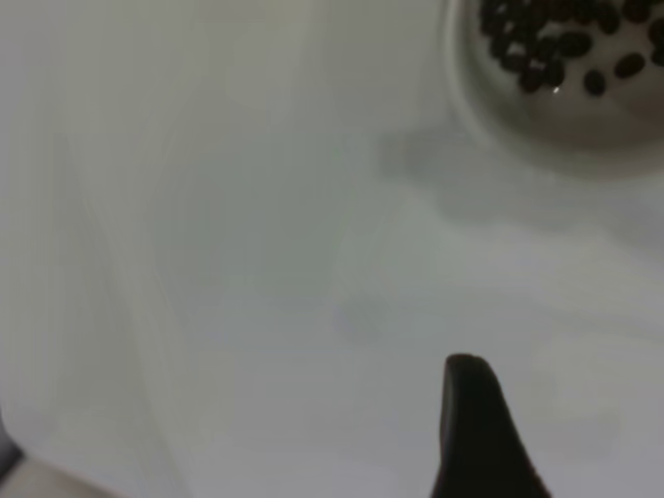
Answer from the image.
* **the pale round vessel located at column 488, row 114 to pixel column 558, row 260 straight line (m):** 0.063
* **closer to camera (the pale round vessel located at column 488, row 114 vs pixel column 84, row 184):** pale round vessel located at column 488, row 114
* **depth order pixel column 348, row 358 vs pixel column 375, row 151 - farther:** pixel column 348, row 358
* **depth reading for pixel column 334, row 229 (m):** 0.265
